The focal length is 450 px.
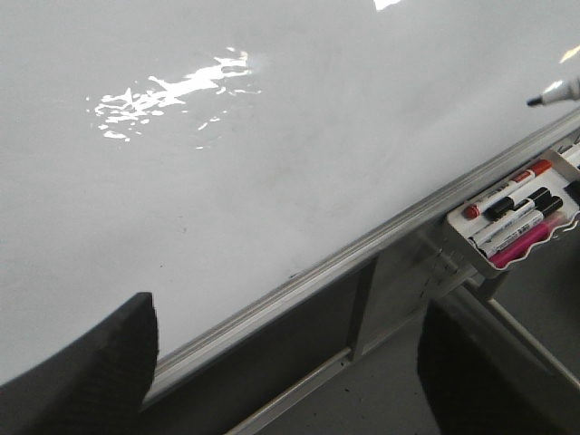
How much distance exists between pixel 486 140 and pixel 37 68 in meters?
0.33

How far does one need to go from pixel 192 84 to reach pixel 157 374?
18.0 centimetres

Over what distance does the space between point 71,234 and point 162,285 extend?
61 millimetres

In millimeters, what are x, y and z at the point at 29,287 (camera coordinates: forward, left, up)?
(241, 140, -47)

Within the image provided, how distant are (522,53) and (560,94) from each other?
15.1 cm

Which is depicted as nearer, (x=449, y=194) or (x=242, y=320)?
(x=242, y=320)

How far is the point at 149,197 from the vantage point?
10.30 inches

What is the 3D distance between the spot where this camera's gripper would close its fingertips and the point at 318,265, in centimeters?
21.0

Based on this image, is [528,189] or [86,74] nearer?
[86,74]

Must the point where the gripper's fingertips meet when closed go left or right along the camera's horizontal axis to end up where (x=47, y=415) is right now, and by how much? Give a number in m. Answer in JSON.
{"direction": "left", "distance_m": 0.034}

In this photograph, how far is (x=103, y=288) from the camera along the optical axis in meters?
0.26

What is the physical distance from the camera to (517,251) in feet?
1.65

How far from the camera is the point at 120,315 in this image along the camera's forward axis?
0.10 m

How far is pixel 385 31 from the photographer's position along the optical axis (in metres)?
0.31

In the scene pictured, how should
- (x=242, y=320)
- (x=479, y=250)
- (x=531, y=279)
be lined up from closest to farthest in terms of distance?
1. (x=242, y=320)
2. (x=479, y=250)
3. (x=531, y=279)

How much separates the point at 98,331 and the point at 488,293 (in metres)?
1.20

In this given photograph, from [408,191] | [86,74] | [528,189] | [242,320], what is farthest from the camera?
[528,189]

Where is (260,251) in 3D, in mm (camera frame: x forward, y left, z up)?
(302, 20, -35)

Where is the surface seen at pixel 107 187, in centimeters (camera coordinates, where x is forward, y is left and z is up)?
(25.0, 10.2, 0.7)

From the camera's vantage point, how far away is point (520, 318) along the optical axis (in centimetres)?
117.4

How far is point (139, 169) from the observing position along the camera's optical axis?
256 millimetres

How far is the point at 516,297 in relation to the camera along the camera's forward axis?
1.21m

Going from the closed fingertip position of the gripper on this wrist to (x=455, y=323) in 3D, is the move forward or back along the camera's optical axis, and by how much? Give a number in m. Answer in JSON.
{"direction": "back", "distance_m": 0.019}

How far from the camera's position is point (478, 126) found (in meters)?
0.37

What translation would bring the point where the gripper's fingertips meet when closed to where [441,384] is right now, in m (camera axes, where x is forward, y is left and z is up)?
(-0.016, -0.034, -0.008)

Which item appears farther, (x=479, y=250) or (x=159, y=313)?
(x=479, y=250)

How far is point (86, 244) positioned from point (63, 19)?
11.7 centimetres
